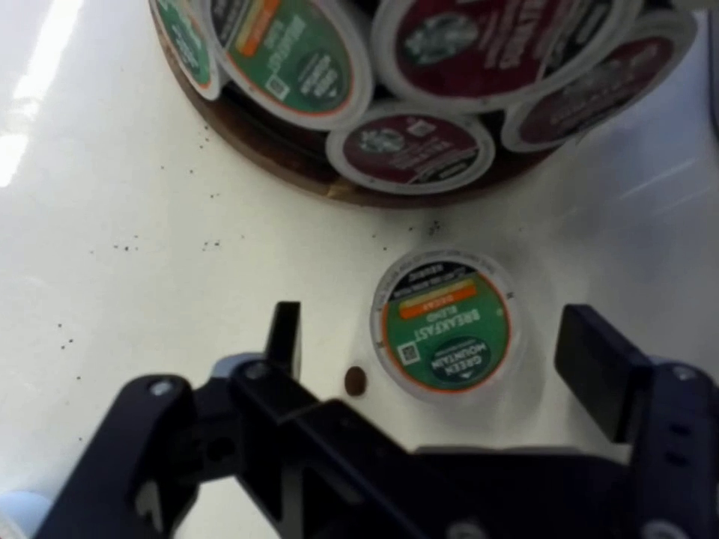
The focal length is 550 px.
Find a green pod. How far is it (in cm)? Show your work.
Location: (446, 329)
Edges: (440, 250), (444, 395)
Span in pixels = √((444 - 440)² + (395 - 250)²) = 145 px
Physical span ≈ 4.4 cm
Distance from the camera = focal length × physical span / span in pixels = 550 × 4.4 / 145 = 16.7 cm
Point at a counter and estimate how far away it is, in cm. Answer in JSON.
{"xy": [182, 284], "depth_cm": 20.4}
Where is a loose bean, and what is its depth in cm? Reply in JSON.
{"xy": [354, 382], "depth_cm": 20.3}
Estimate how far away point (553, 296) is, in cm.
21.9
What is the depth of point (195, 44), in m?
0.168
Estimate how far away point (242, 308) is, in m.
0.204
